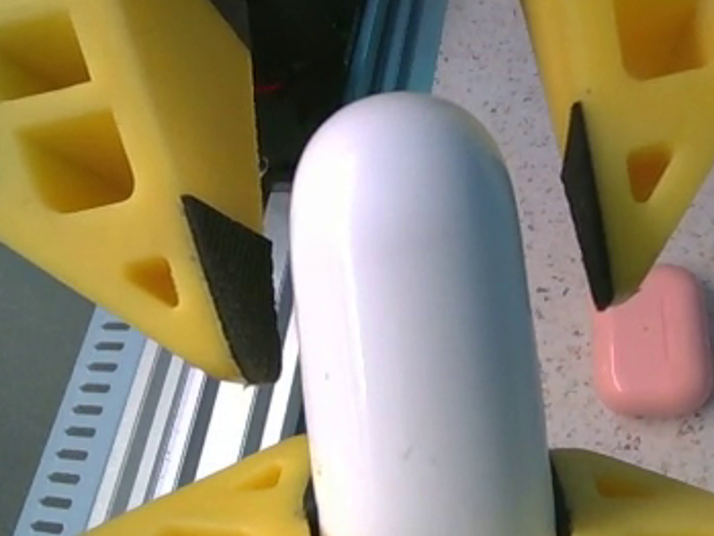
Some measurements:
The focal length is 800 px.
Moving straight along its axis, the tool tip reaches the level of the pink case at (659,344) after 6.9 inches.
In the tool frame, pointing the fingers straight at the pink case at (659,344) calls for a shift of 3.2 inches to the right and 4.4 inches down.
